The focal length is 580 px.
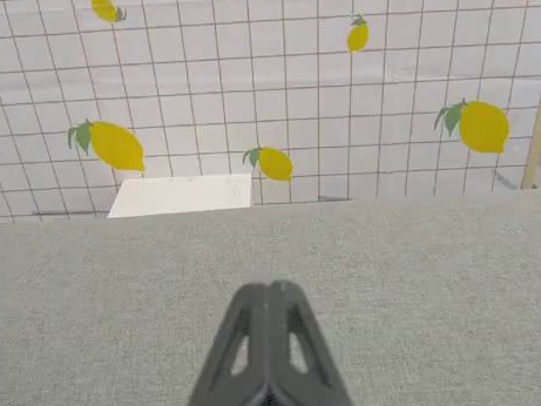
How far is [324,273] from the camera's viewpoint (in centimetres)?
35.5

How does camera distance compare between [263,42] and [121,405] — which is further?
[263,42]

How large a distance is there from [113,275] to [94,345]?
69 mm

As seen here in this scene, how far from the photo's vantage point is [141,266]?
37.6 cm

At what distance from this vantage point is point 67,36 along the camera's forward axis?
33.25 inches

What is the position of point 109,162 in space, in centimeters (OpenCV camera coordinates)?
(-26.6, -6.8, 94.7)

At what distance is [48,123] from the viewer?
0.910 meters

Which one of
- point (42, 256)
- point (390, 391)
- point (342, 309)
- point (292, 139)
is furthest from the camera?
point (292, 139)

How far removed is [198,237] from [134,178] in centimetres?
58.7

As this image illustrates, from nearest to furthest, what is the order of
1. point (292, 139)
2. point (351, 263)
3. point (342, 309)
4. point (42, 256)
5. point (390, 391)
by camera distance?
1. point (390, 391)
2. point (342, 309)
3. point (351, 263)
4. point (42, 256)
5. point (292, 139)

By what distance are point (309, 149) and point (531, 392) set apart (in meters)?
0.703

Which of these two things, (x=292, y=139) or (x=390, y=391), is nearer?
(x=390, y=391)

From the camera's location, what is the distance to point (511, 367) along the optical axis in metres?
0.279

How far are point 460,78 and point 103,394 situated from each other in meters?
0.769

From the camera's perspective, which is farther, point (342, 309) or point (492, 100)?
point (492, 100)

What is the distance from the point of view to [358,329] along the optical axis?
1.008ft

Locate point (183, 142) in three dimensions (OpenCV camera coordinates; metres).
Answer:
(-0.141, -0.098, 0.932)

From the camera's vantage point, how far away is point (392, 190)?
984mm

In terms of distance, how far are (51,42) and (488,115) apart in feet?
2.198

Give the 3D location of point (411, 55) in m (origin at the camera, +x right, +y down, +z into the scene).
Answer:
(0.204, -0.215, 0.870)

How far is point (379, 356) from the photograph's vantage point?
11.38 inches

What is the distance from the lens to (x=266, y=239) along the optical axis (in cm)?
39.8

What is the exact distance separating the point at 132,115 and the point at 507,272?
69.0cm
